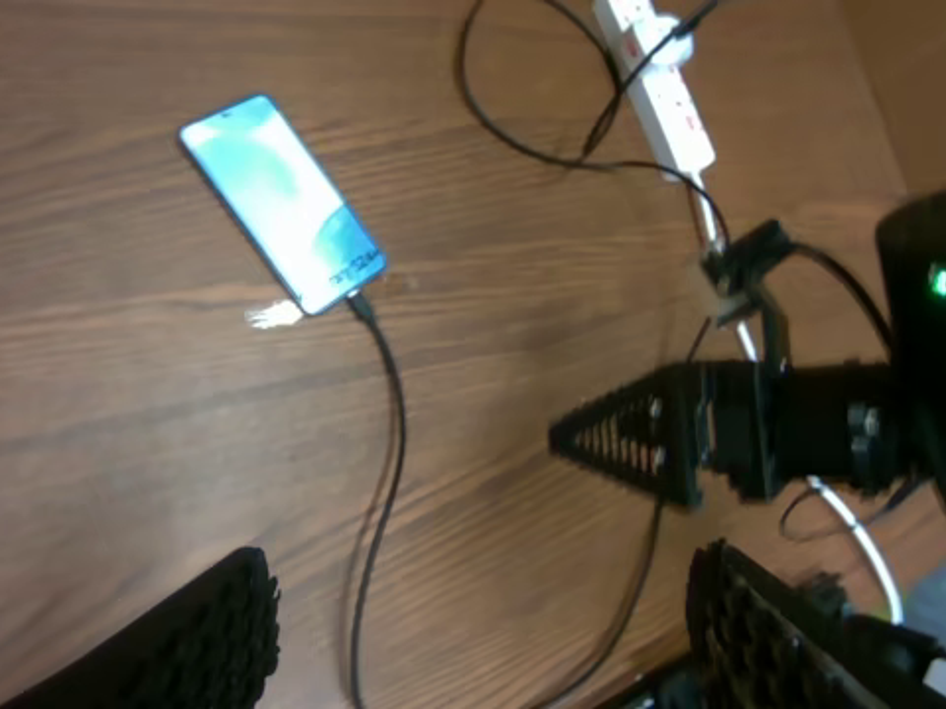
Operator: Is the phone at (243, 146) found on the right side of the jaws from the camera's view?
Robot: no
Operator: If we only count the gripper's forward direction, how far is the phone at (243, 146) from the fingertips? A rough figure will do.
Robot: 16 inches
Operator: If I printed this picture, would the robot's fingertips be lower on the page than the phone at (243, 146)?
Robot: yes
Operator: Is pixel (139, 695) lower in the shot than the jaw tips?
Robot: yes
